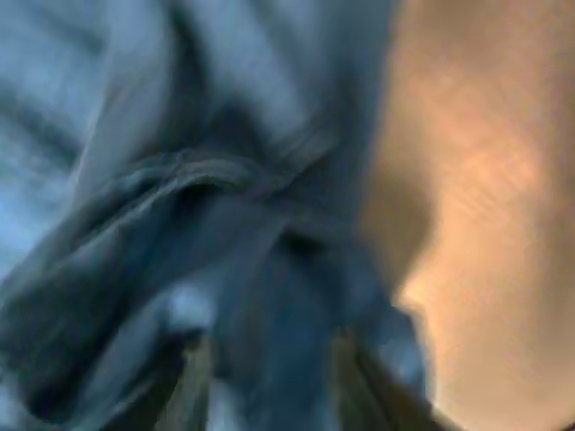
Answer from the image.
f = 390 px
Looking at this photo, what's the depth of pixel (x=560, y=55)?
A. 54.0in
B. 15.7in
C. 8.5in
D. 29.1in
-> C
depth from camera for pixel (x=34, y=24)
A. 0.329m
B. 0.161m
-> B
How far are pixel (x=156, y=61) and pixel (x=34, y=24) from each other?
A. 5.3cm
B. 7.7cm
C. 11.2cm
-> A
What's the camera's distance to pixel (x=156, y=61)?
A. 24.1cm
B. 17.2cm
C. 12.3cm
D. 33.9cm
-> B
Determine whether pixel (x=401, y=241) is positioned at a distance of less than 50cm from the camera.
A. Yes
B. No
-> A
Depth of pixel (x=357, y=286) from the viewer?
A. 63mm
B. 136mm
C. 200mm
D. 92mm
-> C
